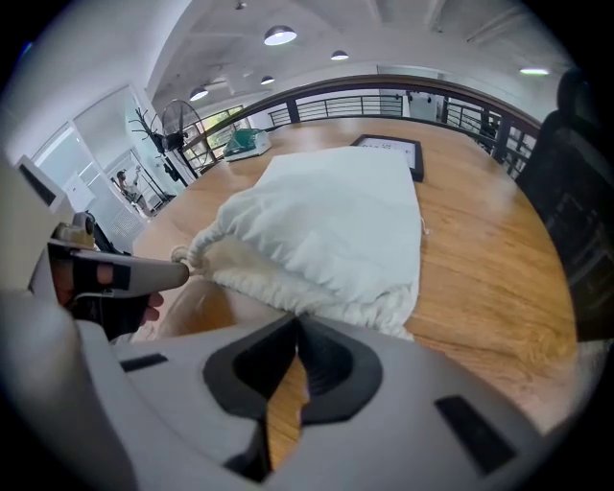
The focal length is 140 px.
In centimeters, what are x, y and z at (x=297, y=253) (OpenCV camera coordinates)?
(0.0, 0.6, 12.4)

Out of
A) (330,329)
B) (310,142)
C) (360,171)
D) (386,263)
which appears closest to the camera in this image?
(330,329)

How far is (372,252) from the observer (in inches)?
4.26

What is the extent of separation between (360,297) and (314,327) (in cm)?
5.0

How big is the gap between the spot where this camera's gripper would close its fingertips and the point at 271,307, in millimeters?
27

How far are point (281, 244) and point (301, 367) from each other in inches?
4.00

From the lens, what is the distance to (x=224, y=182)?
338mm

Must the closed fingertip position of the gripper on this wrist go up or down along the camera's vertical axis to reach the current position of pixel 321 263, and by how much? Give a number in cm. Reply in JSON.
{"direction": "up", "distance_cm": 3.9}

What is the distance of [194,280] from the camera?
15.8cm

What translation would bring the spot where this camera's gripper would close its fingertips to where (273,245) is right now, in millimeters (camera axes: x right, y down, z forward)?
(-14, -54, 19)

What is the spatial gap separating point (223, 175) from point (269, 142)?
19.5cm

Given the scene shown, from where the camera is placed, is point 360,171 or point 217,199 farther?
point 217,199

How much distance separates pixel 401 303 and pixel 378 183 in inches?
5.35

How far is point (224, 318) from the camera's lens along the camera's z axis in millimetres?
121

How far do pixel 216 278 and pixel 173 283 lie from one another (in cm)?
4.7

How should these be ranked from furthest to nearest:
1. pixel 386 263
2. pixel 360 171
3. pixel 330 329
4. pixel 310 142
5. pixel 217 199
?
pixel 310 142, pixel 217 199, pixel 360 171, pixel 386 263, pixel 330 329

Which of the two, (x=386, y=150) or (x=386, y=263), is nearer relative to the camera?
(x=386, y=263)

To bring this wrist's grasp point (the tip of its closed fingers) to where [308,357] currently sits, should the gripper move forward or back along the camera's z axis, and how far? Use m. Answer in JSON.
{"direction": "back", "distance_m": 0.020}

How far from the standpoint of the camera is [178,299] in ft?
0.477

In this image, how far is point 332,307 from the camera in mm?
111

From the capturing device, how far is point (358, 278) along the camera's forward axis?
11.3 cm

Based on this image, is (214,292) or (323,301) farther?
(214,292)

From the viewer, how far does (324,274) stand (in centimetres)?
11.8

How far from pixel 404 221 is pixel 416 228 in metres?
0.014

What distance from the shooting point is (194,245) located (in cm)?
13.8

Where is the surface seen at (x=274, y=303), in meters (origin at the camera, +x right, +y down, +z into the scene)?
(-0.021, 0.051, 0.123)

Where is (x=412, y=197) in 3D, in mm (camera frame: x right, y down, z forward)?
(128, -55, 134)
